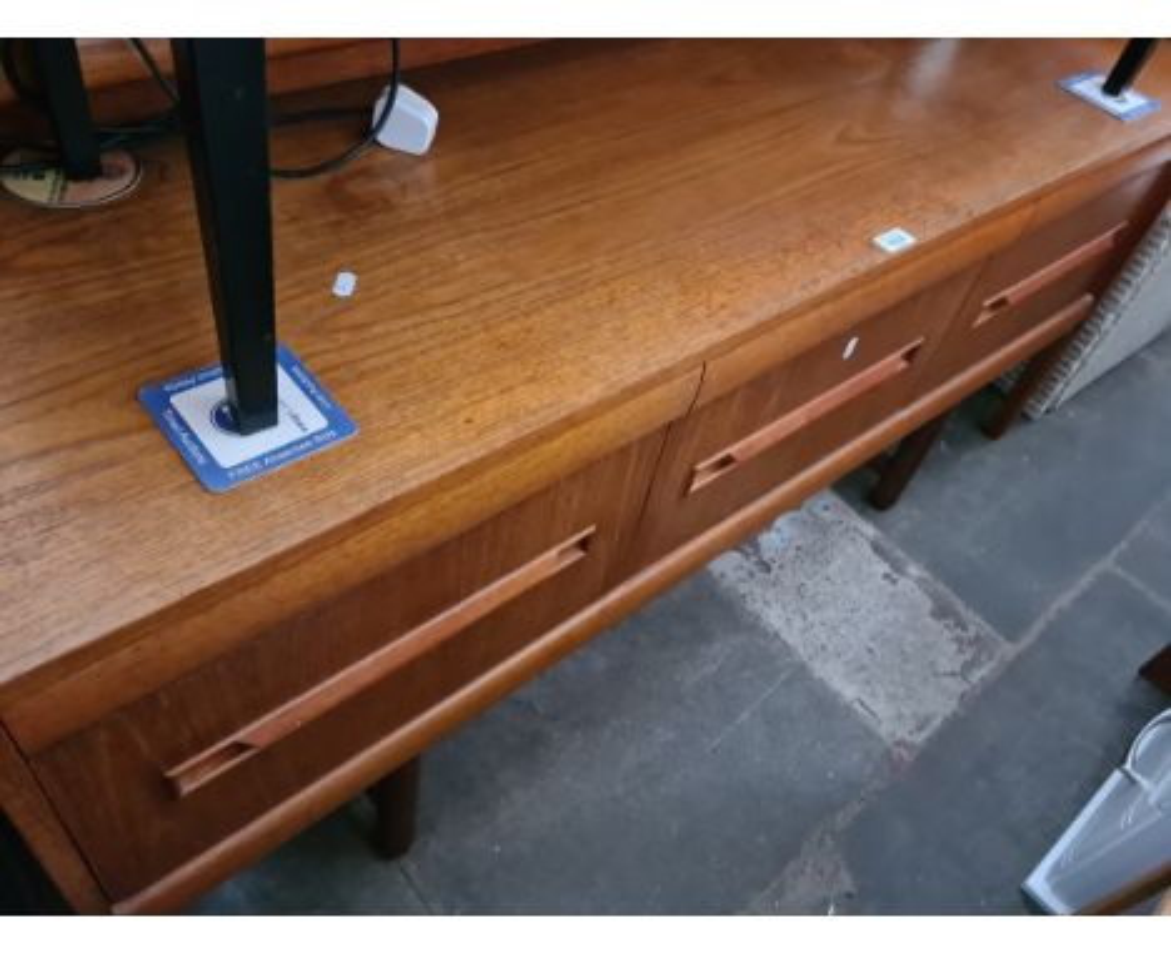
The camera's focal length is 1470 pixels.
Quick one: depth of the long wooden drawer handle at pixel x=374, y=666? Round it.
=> 81 centimetres
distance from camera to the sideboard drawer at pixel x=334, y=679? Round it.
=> 80 centimetres
